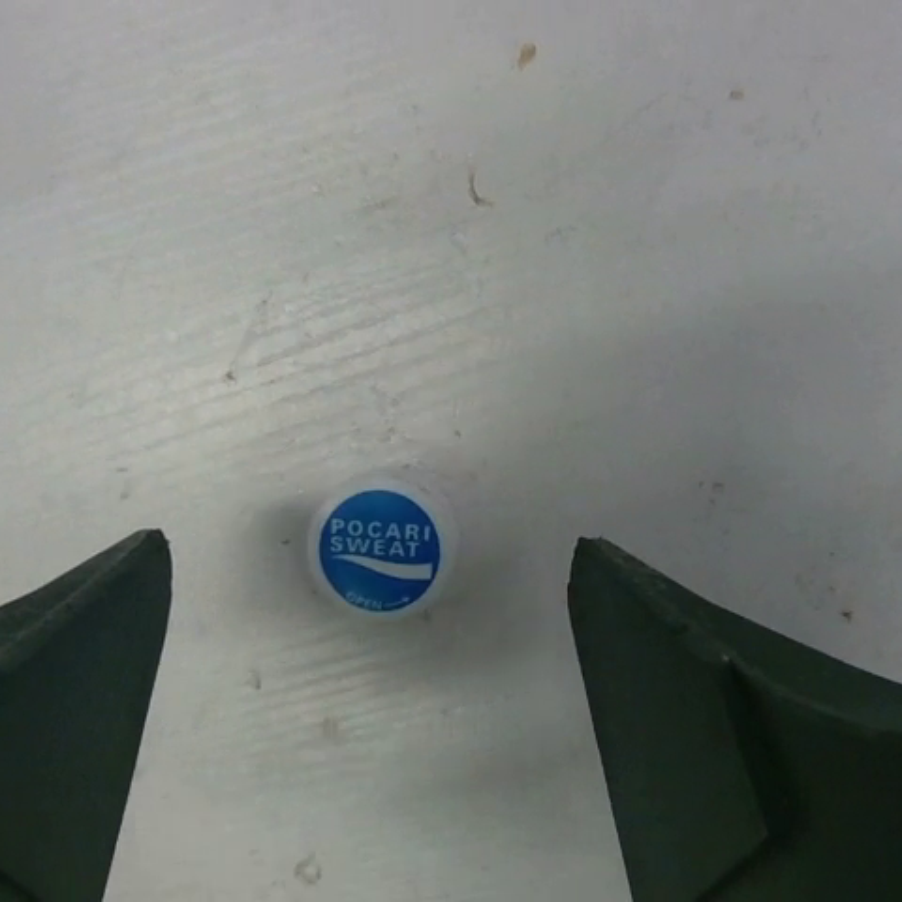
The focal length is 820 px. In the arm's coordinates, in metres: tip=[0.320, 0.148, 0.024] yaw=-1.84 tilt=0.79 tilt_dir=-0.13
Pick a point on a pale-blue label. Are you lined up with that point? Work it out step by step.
Pale-blue label: at (376, 549)
Going straight down, the gripper lands at: (382, 530)
Error right in the picture ≈ -0.001 m
Error up in the picture ≈ -0.003 m
Picture right, in the arm's axes = (cos(yaw), sin(yaw)) = (cos(-1.84), sin(-1.84)) = (-0.266, -0.964)
Picture up, in the arm's axes = (-sin(yaw), cos(yaw)) = (0.964, -0.266)
Move = error right × picture right + error up × picture up = -0.001 × (-0.266, -0.964) + (-0.003) × (0.964, -0.266) = (-0.003, 0.002) m
Target = tip + move = (0.320, 0.148) + (-0.003, 0.002) = (0.317, 0.150) m
Length of the move = √((-0.003)² + 0.002²) = 0.004 m
Lined up (within 0.02 m)? 0.004 < 0.02, so yes
